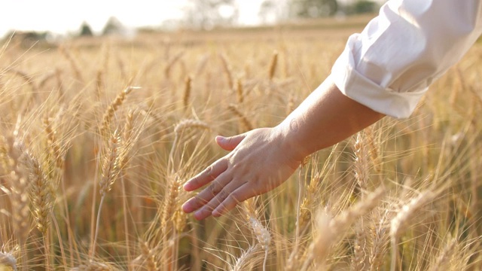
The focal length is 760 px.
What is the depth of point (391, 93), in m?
1.077
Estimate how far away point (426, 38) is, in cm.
102.8
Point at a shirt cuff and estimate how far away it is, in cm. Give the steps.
Position in the image: (371, 89)
Endpoints: (332, 67), (412, 111)
Span in the image = √((412 - 332)² + (111 - 67)²) = 91 px
Real span ≈ 13.0 cm
Depth = focal length × real span / span in the image = 760 × 13.0 / 91 = 108.6 cm
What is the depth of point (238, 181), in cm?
120.6
